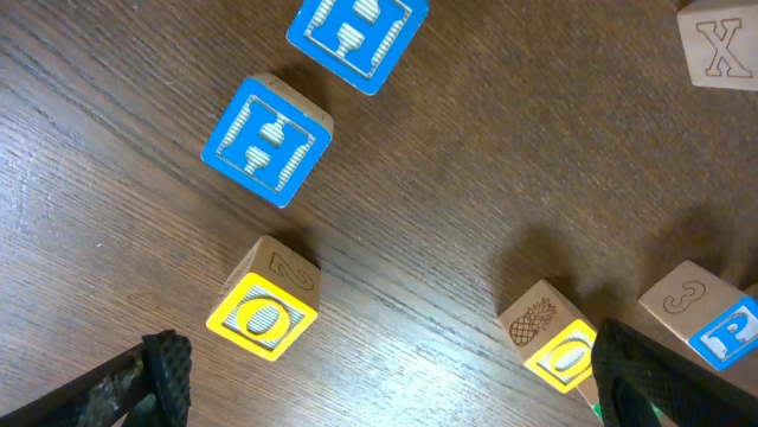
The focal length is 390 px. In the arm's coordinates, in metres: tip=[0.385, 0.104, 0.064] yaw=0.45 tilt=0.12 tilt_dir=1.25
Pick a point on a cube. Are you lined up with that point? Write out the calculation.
Cube: pixel (264, 312)
Going straight down, the gripper lands at: (362, 231)
Gap right in the image ≈ -0.036 m
Gap up in the image ≈ -0.018 m
Image right, in the arm's axes = (cos(yaw), sin(yaw)) = (cos(0.45), sin(0.45)) = (0.900, 0.435)
Image up, in the arm's axes = (-sin(yaw), cos(yaw)) = (-0.435, 0.900)
Move = gap right × image right + gap up × image up = -0.036 × (0.900, 0.435) + (-0.018) × (-0.435, 0.900) = (-0.025, -0.032) m
New position = tip + move = (0.385, 0.104) + (-0.025, -0.032) = (0.360, 0.072) m
Length of the move = √((-0.025)² + (-0.032)²) = 0.041 m
Lined up (within 0.02 m)? 0.041 ≥ 0.02, so no
